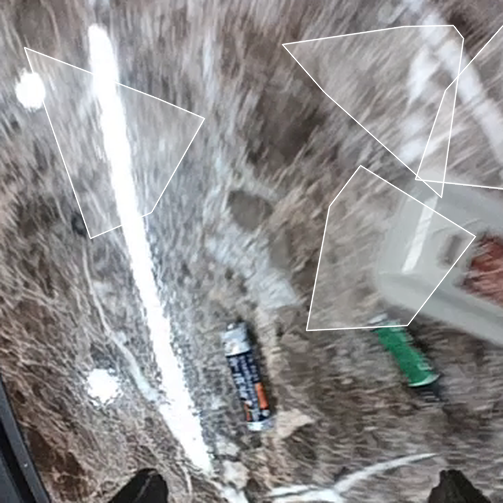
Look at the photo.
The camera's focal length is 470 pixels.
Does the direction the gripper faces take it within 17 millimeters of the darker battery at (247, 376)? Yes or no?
No
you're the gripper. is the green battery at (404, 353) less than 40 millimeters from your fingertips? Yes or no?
No
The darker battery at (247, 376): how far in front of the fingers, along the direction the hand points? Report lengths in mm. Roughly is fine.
70 millimeters
